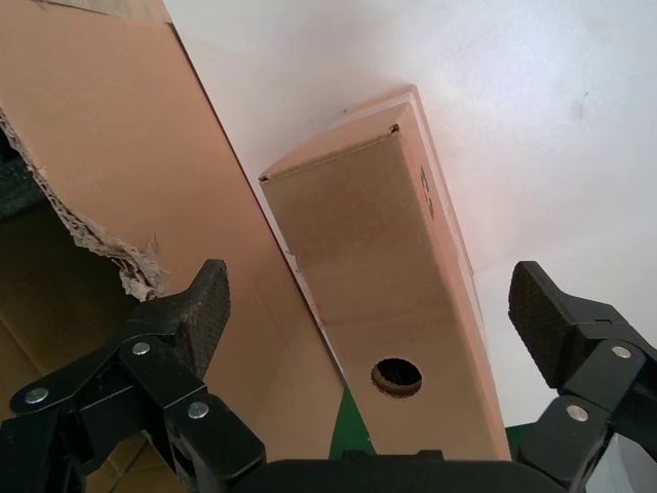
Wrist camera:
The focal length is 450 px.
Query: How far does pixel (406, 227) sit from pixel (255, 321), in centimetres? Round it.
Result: 26
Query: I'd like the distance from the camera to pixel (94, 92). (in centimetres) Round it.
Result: 28
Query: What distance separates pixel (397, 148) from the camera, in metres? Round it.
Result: 0.14
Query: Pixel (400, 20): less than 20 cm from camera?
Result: no
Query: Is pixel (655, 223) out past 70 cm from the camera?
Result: no
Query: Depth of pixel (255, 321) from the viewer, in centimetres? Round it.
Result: 38
